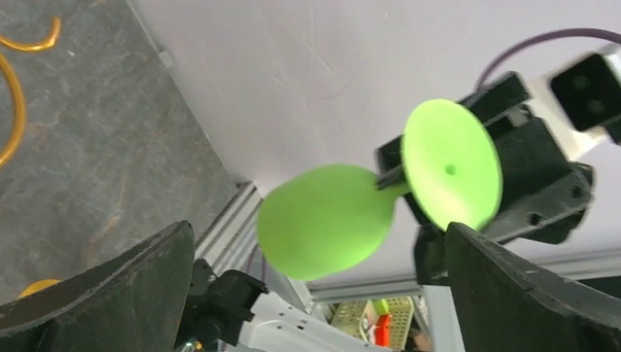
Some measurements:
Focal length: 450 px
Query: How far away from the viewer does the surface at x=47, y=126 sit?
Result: About 0.555 m
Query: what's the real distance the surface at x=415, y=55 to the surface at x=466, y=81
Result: About 0.083 m
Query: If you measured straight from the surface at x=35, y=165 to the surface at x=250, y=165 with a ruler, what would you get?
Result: About 0.384 m
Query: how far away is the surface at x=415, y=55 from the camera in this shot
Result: About 0.645 m
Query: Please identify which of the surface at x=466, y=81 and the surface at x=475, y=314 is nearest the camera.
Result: The surface at x=475, y=314
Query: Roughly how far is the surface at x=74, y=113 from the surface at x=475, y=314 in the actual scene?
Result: About 0.603 m
